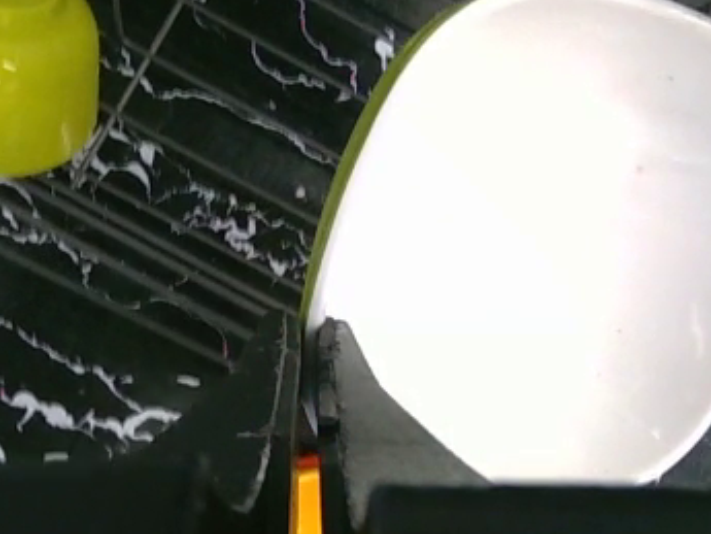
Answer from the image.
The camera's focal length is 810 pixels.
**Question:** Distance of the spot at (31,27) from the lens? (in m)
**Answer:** 0.272 m

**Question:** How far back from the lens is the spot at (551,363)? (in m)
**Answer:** 0.168 m

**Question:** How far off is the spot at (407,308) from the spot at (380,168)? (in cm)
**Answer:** 2.9 cm

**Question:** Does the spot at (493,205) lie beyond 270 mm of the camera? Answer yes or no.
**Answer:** no

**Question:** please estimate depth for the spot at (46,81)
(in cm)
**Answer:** 27.9 cm

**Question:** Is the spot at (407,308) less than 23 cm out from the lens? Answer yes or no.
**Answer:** yes

